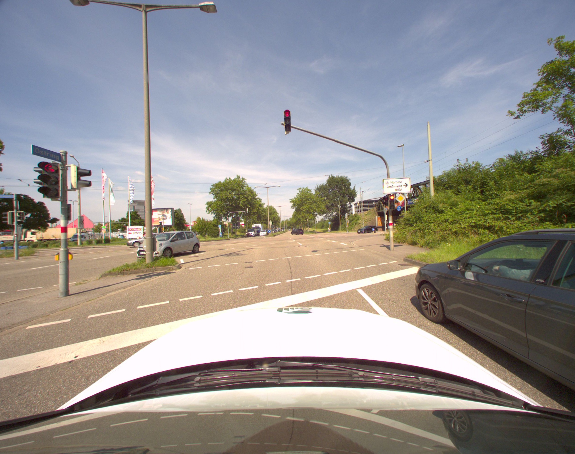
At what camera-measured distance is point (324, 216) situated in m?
65.6

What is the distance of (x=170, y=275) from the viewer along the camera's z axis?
7124 mm

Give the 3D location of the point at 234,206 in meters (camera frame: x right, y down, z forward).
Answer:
(-12.63, -4.12, 47.68)

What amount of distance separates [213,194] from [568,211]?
47659 mm

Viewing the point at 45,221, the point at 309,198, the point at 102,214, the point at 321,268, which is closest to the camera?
the point at 321,268

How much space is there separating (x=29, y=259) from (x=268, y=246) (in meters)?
15.7

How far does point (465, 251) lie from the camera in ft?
9.43

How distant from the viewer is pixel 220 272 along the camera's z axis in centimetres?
733

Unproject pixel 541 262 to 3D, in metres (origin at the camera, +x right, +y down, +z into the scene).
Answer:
(2.30, 0.33, 1.98)

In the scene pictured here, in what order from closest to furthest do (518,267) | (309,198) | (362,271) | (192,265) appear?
1. (518,267)
2. (362,271)
3. (192,265)
4. (309,198)

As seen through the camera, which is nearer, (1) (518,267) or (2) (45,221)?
(1) (518,267)

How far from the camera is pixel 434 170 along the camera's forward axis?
18274 mm

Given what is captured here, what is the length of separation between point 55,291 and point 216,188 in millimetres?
41861

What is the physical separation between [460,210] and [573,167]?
4635 millimetres

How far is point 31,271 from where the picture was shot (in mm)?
9550

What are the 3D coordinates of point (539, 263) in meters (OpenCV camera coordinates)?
(2.26, 0.34, 1.97)

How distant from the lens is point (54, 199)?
4.93 metres

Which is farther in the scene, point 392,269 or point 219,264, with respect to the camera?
point 219,264

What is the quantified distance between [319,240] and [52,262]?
2019 centimetres

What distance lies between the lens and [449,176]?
22021mm

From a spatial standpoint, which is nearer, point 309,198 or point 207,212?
point 207,212

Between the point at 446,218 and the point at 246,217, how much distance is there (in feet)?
196

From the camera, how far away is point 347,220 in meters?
61.0
